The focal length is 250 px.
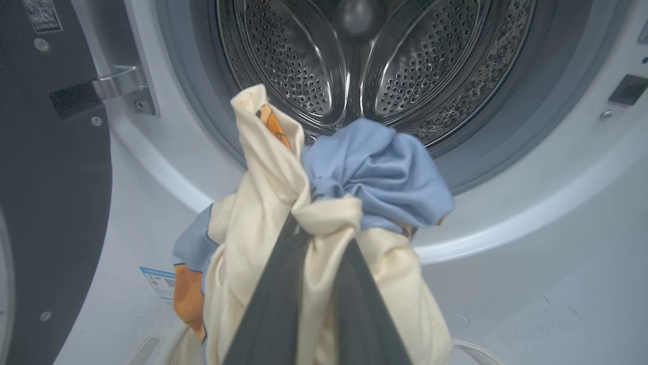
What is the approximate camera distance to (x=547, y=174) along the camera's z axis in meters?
0.235

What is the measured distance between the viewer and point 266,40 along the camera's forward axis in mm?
501

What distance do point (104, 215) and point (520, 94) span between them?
37.4 centimetres

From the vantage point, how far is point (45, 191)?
0.160 m

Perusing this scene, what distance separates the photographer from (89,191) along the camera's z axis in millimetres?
192

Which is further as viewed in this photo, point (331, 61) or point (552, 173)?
point (331, 61)

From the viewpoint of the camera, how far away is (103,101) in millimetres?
187

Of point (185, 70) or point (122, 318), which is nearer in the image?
point (185, 70)

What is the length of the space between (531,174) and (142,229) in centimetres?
45.1

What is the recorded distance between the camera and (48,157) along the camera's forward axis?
6.14 inches

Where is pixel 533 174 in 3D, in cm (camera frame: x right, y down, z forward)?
(20.7, -0.3, 23.8)

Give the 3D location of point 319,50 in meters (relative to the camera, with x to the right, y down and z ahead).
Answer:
(-0.003, -0.260, 0.517)

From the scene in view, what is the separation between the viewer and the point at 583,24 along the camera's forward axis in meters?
0.157

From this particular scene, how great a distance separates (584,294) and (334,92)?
2.544ft

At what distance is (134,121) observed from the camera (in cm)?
24.0

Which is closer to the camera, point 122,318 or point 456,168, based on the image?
point 456,168

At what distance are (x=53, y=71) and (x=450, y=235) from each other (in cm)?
38.5
